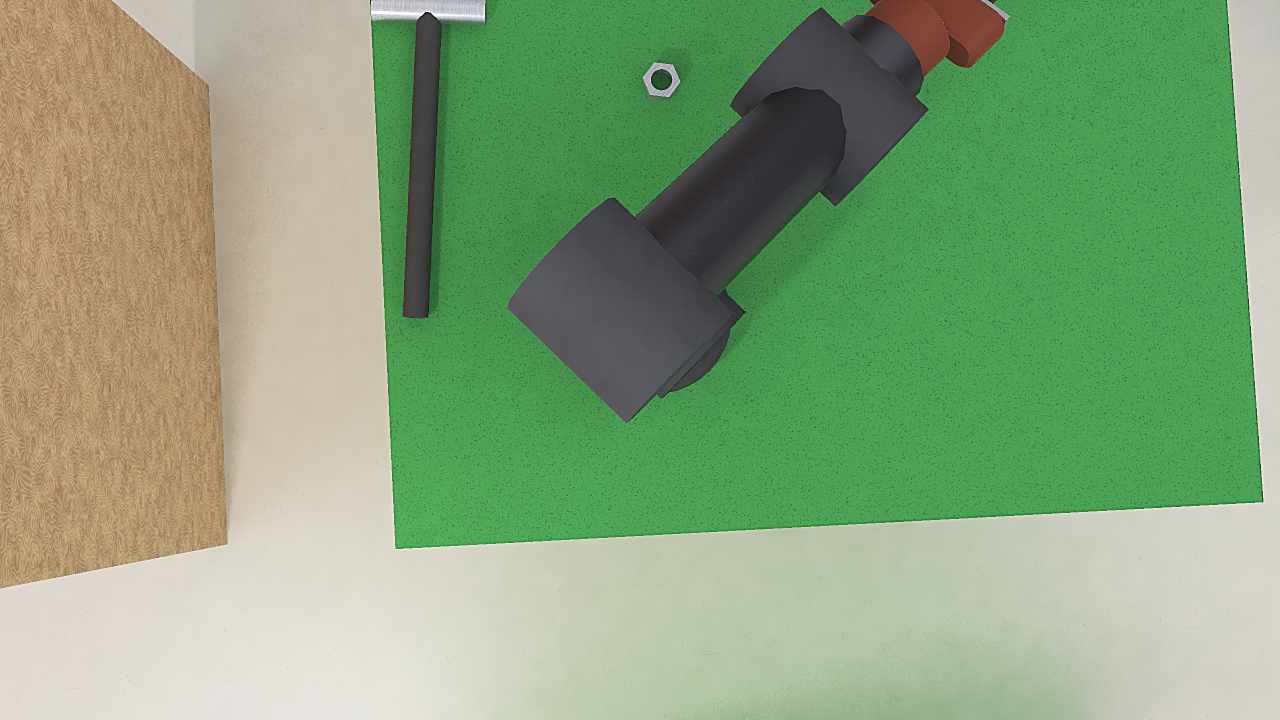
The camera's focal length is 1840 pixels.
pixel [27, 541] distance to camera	5.6 ft
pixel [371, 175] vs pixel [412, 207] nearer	Pixel [412, 207]
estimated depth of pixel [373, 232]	8.3 ft
